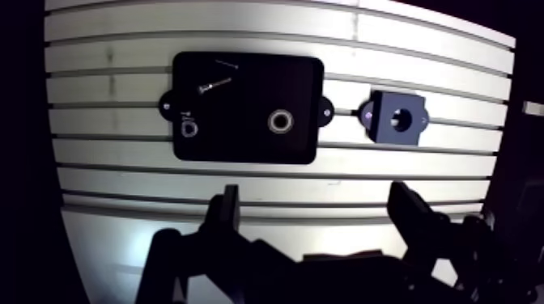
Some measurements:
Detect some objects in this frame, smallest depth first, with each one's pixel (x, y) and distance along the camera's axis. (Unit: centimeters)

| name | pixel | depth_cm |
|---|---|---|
| black block with hole | [388, 117] | 41.3 |
| metal bearing ring | [280, 121] | 42.4 |

